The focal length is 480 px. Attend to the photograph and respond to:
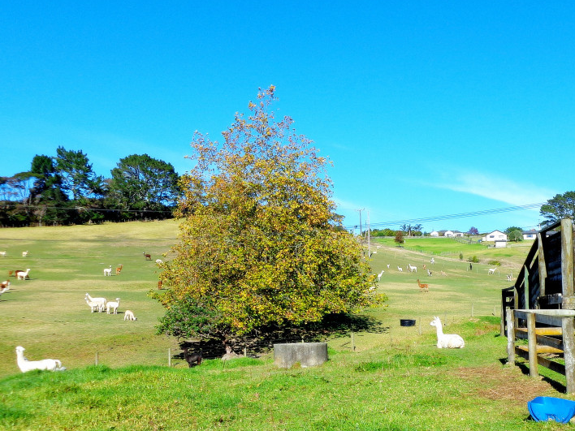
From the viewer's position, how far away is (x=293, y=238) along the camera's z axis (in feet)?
99.4

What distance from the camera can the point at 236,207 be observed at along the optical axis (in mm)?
30166

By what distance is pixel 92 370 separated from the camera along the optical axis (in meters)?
18.0

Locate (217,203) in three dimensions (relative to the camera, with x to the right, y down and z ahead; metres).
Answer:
(-4.37, -0.73, 30.69)

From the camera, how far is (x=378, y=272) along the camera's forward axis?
253ft

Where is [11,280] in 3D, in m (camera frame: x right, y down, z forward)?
(-30.78, 7.37, 56.30)

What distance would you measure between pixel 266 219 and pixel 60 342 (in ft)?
47.4

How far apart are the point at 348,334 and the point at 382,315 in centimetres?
869

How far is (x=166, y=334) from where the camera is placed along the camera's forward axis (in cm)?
3371

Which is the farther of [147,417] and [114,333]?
[114,333]

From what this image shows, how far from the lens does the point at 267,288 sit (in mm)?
28622

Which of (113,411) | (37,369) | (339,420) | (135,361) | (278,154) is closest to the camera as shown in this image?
(339,420)

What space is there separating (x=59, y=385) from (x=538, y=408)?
13.0 metres

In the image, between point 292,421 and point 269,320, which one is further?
point 269,320

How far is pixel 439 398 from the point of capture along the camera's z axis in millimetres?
10546

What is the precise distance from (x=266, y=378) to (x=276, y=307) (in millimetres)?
12513

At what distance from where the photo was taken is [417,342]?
2458 centimetres

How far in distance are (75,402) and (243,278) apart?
16.8 metres

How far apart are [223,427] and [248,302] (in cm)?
1771

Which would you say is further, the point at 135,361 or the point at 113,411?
the point at 135,361

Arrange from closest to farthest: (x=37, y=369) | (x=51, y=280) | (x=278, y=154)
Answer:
(x=37, y=369), (x=278, y=154), (x=51, y=280)

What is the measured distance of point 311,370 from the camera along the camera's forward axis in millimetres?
17136

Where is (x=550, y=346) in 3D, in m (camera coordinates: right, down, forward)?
(6.78, 3.38, 11.82)
